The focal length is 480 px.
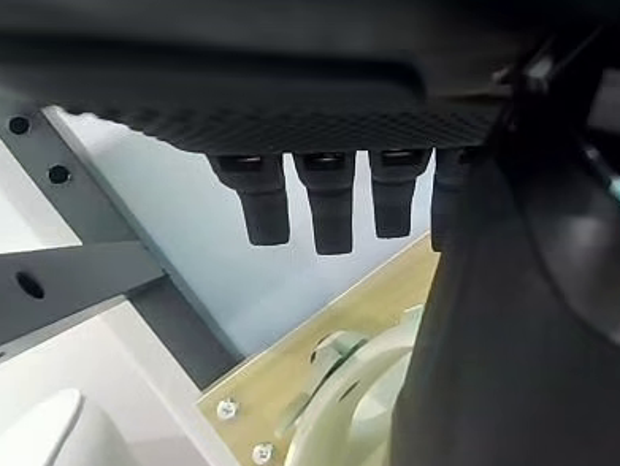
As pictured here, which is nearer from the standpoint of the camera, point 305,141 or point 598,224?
point 598,224

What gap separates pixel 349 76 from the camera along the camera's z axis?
0.211 feet

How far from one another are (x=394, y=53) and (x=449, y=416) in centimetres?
5.4

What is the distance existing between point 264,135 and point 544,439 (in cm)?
6.3

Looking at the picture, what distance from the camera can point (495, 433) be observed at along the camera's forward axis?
0.067 metres

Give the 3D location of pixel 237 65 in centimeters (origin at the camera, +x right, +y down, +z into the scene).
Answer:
(-0.9, -2.2, 6.4)

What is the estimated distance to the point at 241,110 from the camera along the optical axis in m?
0.074

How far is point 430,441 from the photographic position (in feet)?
0.252

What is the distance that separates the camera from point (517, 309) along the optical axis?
0.199 feet

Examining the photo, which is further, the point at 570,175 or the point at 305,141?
the point at 305,141

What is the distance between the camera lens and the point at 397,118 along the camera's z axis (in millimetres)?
75

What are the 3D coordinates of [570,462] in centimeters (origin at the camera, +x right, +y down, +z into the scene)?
(3.4, 3.0, 6.1)

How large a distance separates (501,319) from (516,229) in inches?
0.50

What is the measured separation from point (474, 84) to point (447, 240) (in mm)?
24

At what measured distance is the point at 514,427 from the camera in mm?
64

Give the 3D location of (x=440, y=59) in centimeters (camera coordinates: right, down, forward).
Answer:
(1.7, -2.3, 6.2)

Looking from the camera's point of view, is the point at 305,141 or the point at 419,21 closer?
the point at 419,21

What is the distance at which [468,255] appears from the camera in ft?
0.219

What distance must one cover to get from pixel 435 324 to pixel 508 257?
0.72 inches

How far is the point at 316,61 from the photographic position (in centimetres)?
6.2
